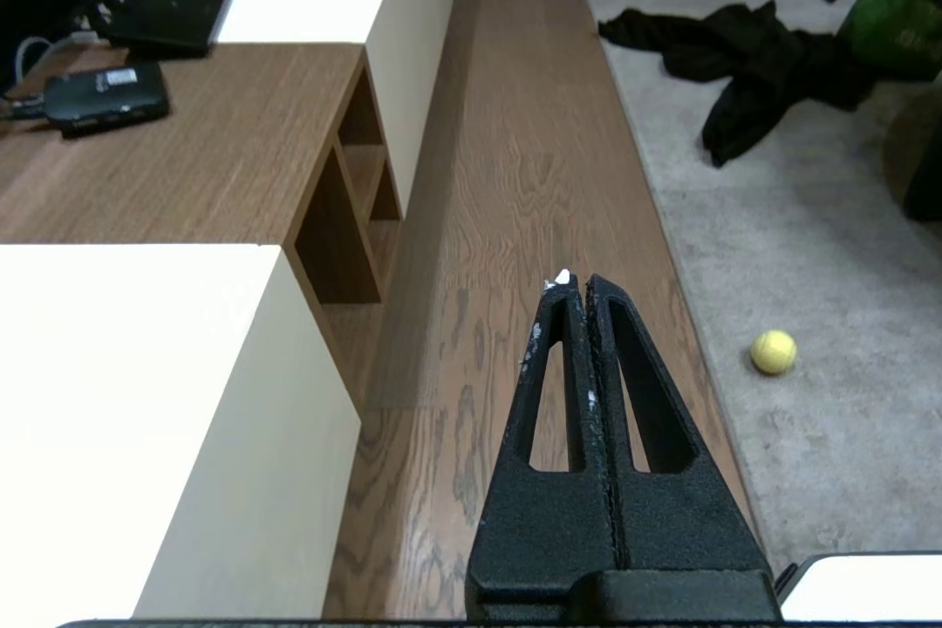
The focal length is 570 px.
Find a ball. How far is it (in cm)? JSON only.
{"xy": [772, 347], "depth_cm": 84.5}
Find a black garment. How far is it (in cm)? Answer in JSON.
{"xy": [788, 66], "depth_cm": 133.5}
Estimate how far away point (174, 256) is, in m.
0.46
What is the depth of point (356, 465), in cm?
79.3
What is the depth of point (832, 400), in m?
0.85
